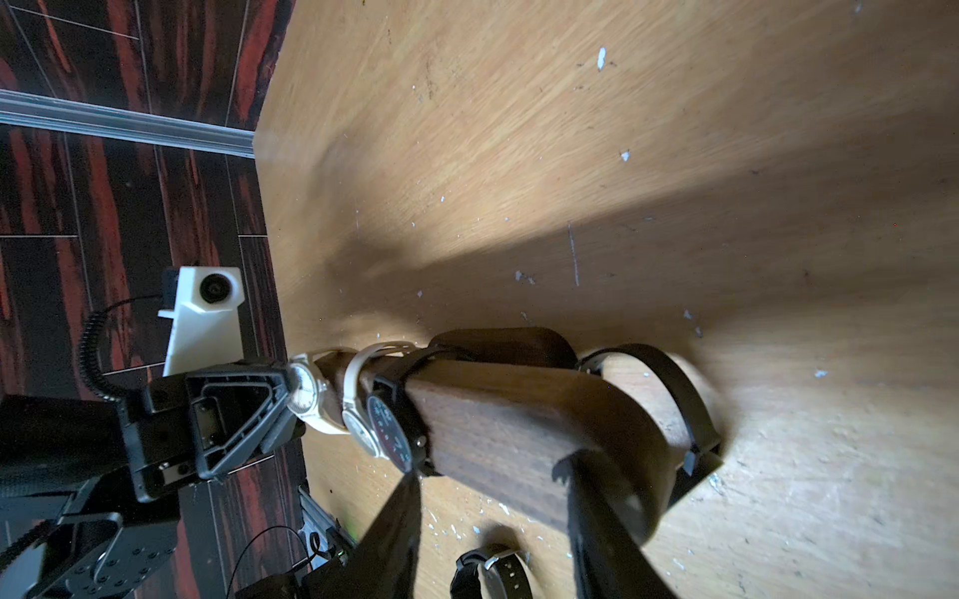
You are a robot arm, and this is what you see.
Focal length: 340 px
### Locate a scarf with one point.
Not in this picture

